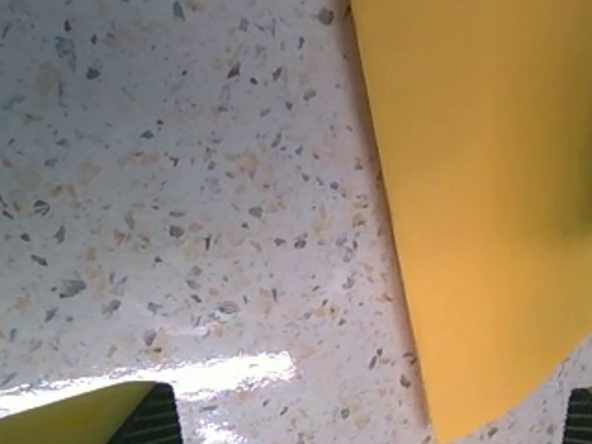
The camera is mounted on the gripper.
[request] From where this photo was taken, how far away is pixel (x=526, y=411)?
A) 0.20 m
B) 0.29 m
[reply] A
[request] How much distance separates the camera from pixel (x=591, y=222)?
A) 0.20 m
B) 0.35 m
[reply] A
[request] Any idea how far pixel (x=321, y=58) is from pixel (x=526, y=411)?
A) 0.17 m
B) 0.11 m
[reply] B
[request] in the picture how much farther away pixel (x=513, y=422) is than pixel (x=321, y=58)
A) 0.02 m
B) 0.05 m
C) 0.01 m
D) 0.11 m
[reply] B
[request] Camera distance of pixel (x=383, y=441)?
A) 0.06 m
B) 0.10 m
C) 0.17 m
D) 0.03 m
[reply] C
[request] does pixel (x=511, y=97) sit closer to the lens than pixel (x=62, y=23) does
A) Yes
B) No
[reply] B
